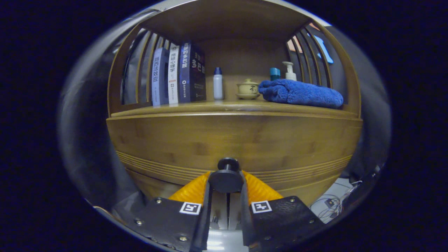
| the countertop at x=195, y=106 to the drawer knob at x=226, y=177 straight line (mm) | 100 |
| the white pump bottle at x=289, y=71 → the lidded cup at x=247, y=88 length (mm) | 197 |
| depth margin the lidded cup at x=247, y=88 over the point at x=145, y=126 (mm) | 201 |
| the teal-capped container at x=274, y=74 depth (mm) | 336 |
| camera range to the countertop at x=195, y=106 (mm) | 135 |
